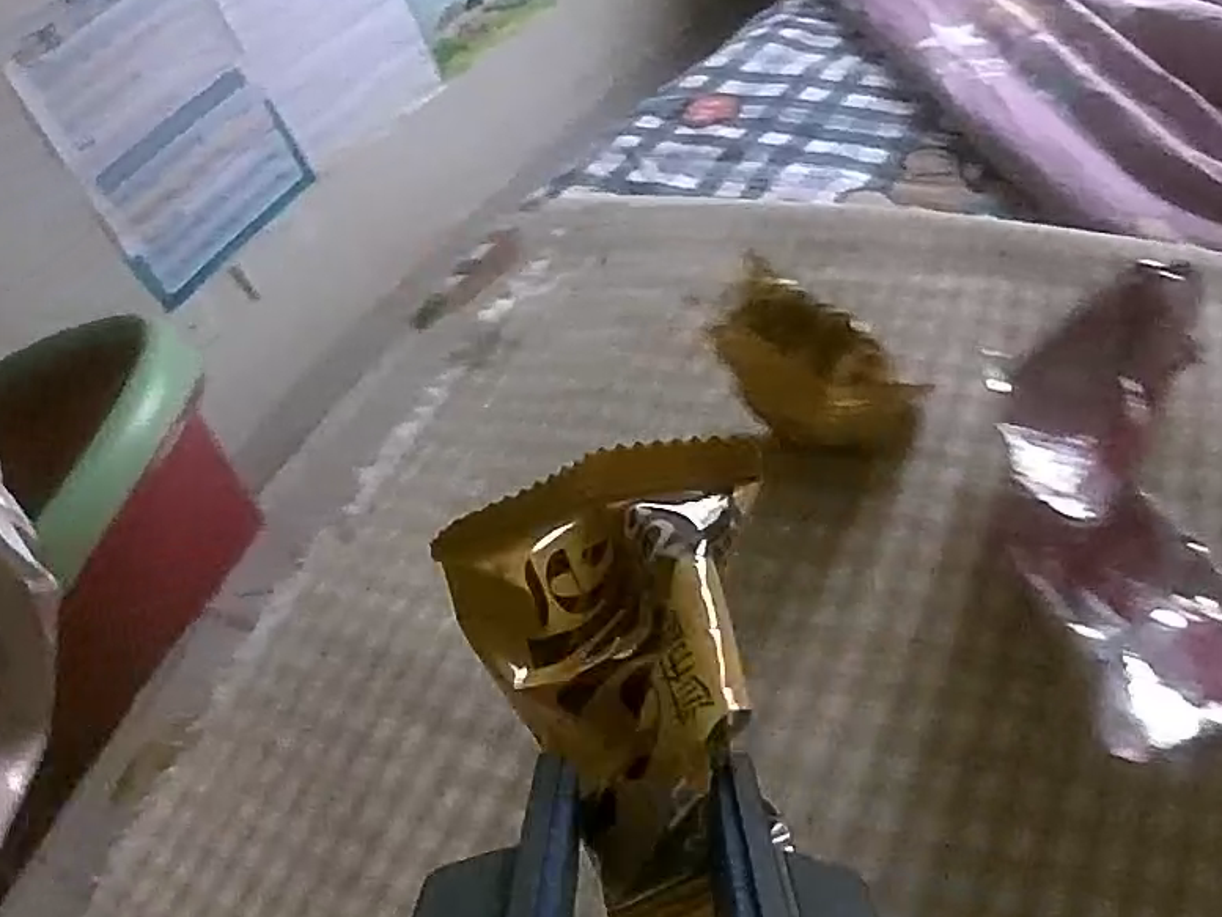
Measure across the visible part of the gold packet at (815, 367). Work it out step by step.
True size ≈ 3.8 cm
Edges: (772, 432), (849, 317)
Size in pixels = √((849 - 772)² + (432 - 317)²) = 138 px
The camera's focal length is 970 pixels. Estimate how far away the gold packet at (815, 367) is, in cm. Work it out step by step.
Distance from the camera = focal length × true size / size in pixels = 970 × 3.8 / 138 = 26.7 cm
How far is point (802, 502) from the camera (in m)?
0.260
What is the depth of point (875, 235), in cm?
32.6
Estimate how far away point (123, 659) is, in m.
0.299
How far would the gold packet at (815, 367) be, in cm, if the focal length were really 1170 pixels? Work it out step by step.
Distance from the camera = focal length × true size / size in pixels = 1170 × 3.8 / 138 = 32.2 cm
